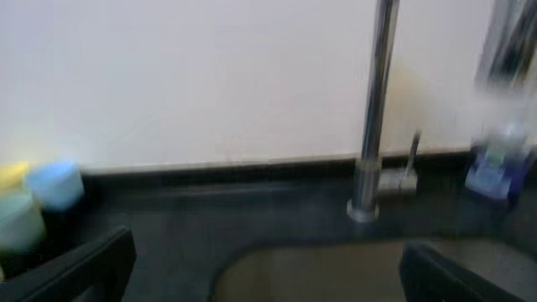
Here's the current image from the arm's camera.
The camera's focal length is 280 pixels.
**Teleop check — nudging the hand 10 centimeters forward, would it still be short of the faucet seen at (375, 109)? True or false?**
true

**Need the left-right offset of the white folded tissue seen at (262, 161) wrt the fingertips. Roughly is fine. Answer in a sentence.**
I can't see the white folded tissue here.

